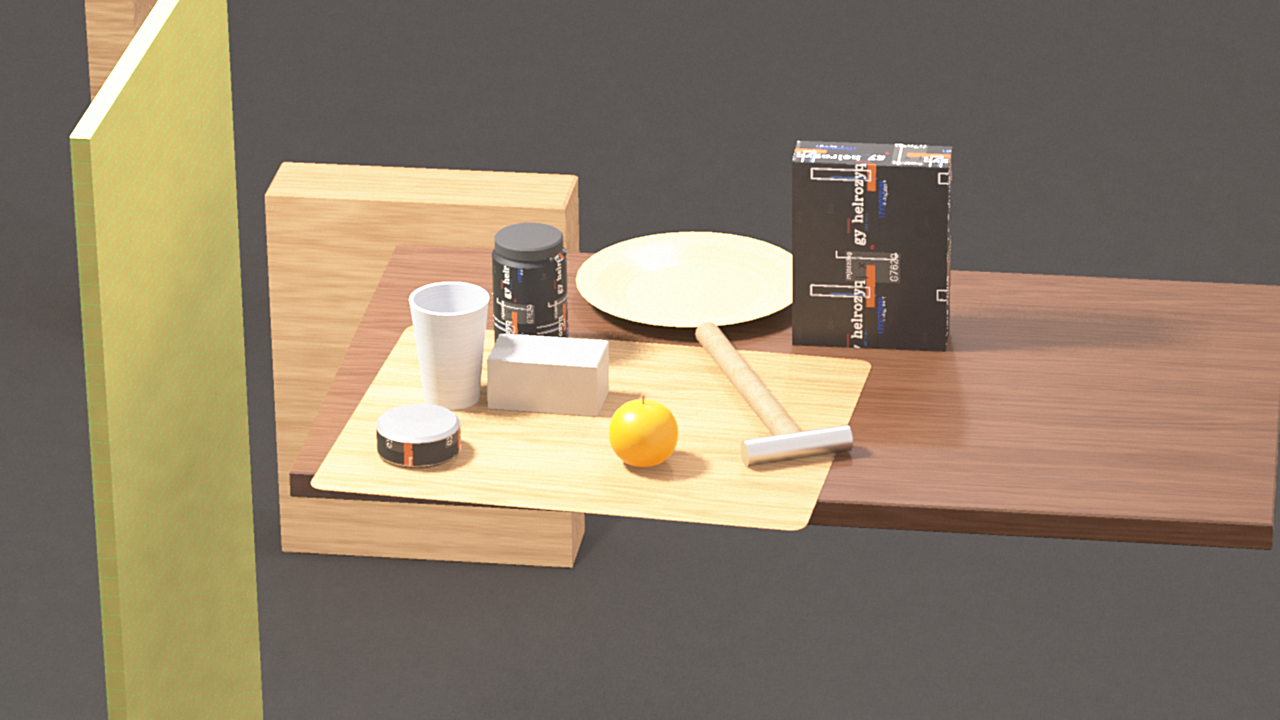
Prompt: How far into the scene is the hammer located at (769, 411), counting from the camera? Tell me briefly.
Response: Estimated at 497 centimeters.

Prompt: How far back from the lens is the cup located at (450, 341)? Tell me briefly.
Response: Estimated at 500 centimeters.

Prompt: What's the distance between the hammer located at (769, 411) and the box located at (871, 245)? Tell me briefly.
Response: My estimate is 25 centimeters.

Prompt: What's the depth to the plate located at (688, 279)? Tell me briefly.
Response: It's about 532 centimeters away.

Prompt: Depth to the box located at (871, 245), please. Tell me briefly.
Response: 511 centimeters.

Prompt: Next, the distance between the spot at (577, 402) and the spot at (607, 352). Tell me briefly.
Response: Around 7 centimeters, point to point.

Prompt: distance from camera to the spot at (528, 306)? Tell me briefly.
Response: Somewhere near 510 centimeters.

Prompt: Give me the depth of the spot at (890, 182). Tell me briefly.
Response: 508 centimeters or so.

